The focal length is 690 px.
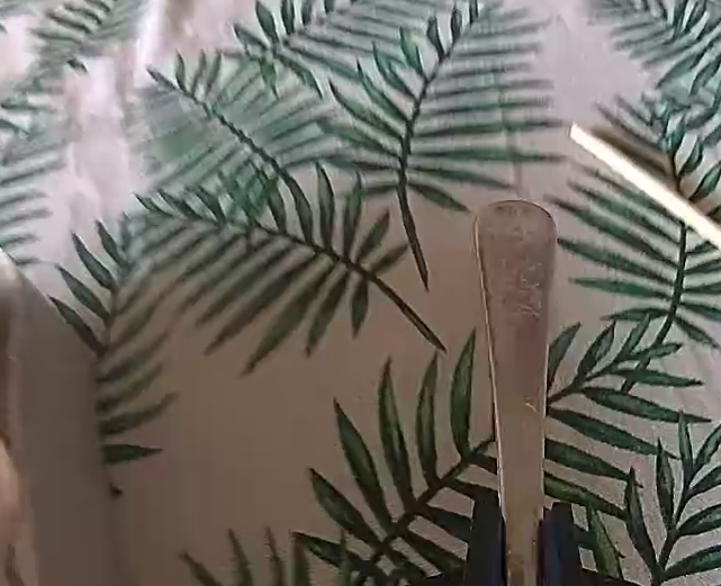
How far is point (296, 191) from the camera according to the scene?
24.5 cm

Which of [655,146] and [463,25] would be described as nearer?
[655,146]

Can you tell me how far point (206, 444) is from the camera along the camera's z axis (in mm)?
200

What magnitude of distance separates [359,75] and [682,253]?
0.475 ft

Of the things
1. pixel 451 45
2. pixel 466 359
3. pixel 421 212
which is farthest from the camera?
pixel 451 45

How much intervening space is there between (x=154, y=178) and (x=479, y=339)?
0.140 metres

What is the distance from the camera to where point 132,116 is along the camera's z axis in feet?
0.914

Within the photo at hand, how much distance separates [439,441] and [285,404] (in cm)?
4.7

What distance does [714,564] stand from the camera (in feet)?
0.530

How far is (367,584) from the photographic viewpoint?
174 mm

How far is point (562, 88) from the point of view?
10.21 inches

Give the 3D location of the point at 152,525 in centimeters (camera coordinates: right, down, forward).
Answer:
(-6.4, 6.5, 18.9)

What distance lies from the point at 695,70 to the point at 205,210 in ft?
0.680

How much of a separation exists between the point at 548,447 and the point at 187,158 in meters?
0.171

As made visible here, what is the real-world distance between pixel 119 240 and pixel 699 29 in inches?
10.33

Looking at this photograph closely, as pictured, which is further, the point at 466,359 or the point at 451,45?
the point at 451,45

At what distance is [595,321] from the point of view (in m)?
0.205

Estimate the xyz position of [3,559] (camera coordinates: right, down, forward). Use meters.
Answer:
(-0.117, 0.078, 0.186)

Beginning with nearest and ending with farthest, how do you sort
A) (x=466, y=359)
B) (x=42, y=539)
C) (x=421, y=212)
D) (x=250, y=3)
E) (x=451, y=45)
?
(x=42, y=539), (x=466, y=359), (x=421, y=212), (x=451, y=45), (x=250, y=3)

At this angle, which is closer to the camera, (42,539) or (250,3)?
(42,539)

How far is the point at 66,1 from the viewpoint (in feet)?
1.117

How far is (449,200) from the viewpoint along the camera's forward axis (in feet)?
0.772

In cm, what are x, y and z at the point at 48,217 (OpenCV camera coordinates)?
(-12.6, -3.1, 25.6)
